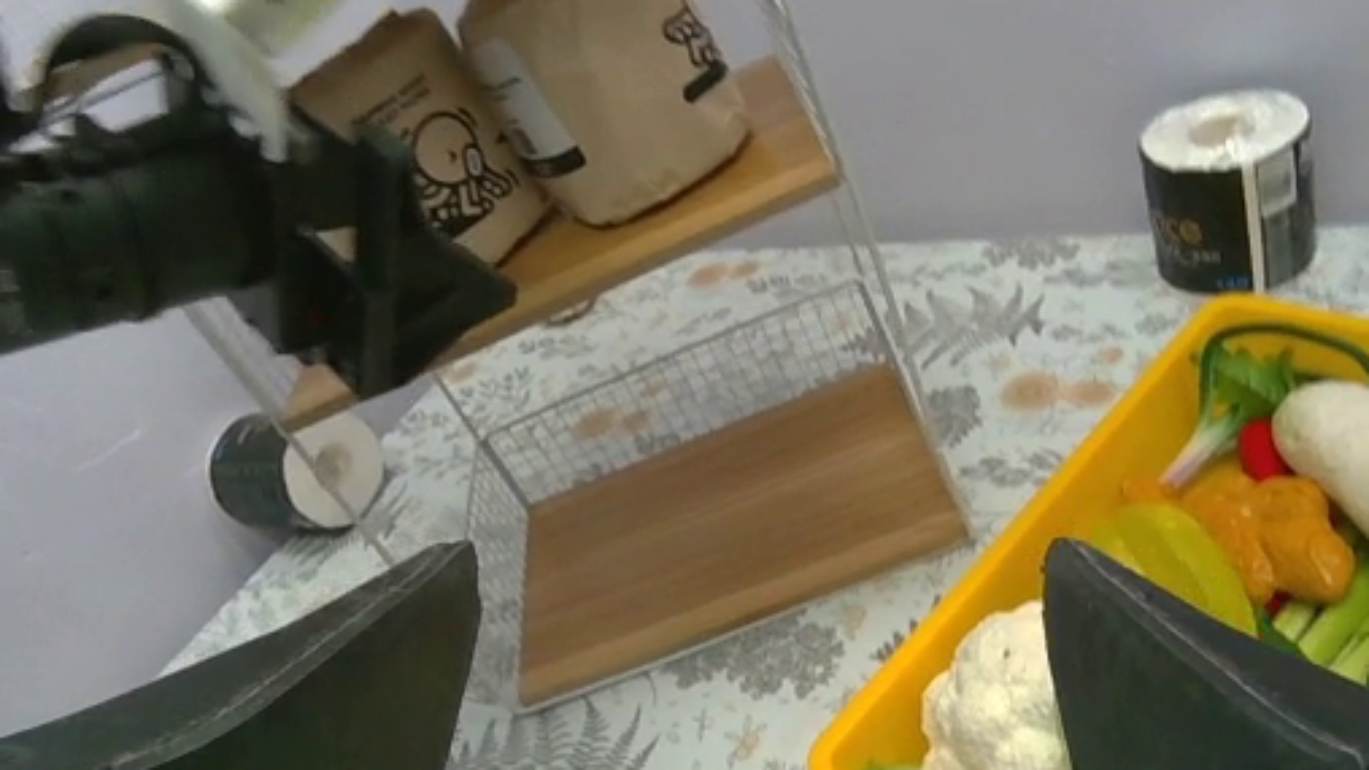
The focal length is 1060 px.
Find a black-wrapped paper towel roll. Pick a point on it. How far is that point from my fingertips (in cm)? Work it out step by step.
Where the fingertips would meet: pixel (758, 565), depth ≈ 14.9 cm
Black-wrapped paper towel roll: pixel (1227, 158), depth ≈ 63.9 cm
Forward = object depth - fingertip depth = 63.9 - 14.9 = 49.0 cm
Right of the fingertips ≈ 28.0 cm
Down from the fingertips ≈ -18.3 cm
Distance = √(forward² + right² + down²) = √(49.0² + 28.0² + (-18.3)²) = 59.3 cm
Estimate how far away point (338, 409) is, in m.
0.506
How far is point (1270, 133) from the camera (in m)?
0.641
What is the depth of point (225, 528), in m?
0.902
